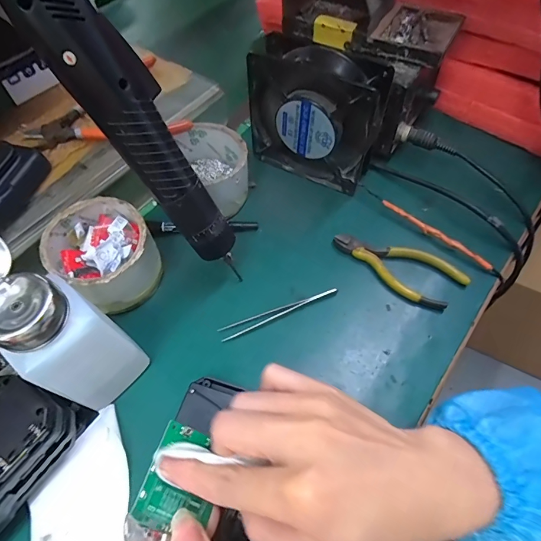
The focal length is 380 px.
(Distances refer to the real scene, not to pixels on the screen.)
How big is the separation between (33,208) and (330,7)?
1.136 feet

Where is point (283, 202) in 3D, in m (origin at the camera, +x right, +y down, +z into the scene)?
(0.014, -0.071, 0.395)

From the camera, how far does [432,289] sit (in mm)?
338

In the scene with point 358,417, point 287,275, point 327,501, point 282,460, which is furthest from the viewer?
point 287,275

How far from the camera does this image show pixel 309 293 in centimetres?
33.6

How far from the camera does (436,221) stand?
379 millimetres

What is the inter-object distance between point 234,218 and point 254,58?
0.14m

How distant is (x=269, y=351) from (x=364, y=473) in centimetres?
13.3

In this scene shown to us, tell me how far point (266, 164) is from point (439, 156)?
6.96 inches

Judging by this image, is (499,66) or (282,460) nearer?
(282,460)

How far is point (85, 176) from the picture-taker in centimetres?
33.6

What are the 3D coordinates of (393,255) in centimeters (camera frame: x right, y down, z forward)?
(11.3, -1.4, 35.2)

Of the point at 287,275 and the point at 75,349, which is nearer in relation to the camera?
the point at 75,349

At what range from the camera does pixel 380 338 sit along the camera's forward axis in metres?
0.32

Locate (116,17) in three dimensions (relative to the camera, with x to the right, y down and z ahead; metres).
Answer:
(-0.255, -0.418, 0.629)

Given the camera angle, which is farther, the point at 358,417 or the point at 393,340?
the point at 393,340

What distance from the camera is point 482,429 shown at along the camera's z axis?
0.24 meters

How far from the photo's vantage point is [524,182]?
43.3 cm

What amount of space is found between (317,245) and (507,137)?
0.26m

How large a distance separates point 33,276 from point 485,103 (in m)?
0.46

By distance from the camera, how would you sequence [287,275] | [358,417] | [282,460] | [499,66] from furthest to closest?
1. [499,66]
2. [287,275]
3. [358,417]
4. [282,460]

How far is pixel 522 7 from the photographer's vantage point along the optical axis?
33.9 centimetres

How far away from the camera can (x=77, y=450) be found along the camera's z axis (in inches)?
10.74
